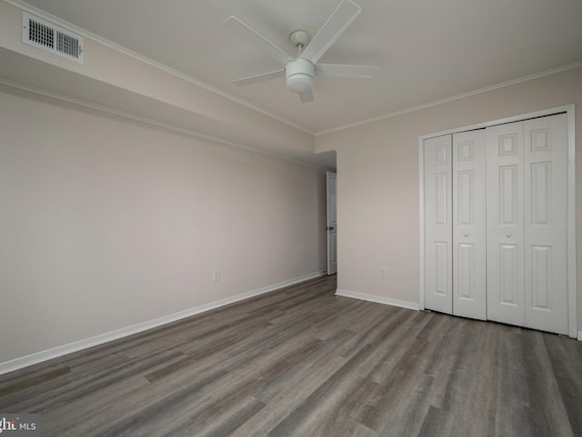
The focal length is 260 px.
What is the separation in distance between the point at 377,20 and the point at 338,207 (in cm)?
255

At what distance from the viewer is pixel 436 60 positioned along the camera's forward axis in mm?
2307

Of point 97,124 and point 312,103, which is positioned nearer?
point 97,124

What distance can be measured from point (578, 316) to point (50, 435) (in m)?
4.07

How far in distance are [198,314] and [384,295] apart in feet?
8.01

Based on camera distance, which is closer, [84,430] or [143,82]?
[84,430]

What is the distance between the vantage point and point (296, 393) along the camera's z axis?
1.74 m

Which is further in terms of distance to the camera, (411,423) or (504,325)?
(504,325)

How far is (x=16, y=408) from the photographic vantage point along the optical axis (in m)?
1.67

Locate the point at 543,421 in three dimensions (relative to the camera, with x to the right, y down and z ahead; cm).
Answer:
(143, 114, 144)

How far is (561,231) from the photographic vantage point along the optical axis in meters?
2.45

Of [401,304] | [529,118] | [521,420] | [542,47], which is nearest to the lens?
[521,420]

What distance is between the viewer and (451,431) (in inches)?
54.9

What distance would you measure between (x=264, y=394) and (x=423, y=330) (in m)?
1.82

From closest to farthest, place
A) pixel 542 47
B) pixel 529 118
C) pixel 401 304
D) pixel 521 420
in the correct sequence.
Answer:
pixel 521 420, pixel 542 47, pixel 529 118, pixel 401 304

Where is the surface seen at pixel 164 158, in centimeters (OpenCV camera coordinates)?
(-145, -69, 303)

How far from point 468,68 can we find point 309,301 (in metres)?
3.21

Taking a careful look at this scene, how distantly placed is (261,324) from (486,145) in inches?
125

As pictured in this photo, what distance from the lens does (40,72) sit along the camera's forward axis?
1.96 metres

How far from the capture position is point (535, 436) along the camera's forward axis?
1341 millimetres

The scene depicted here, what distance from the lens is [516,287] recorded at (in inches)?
105

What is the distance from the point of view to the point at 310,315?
3136 millimetres

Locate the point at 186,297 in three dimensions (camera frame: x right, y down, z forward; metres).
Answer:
(-1.27, 0.96, 3.22)
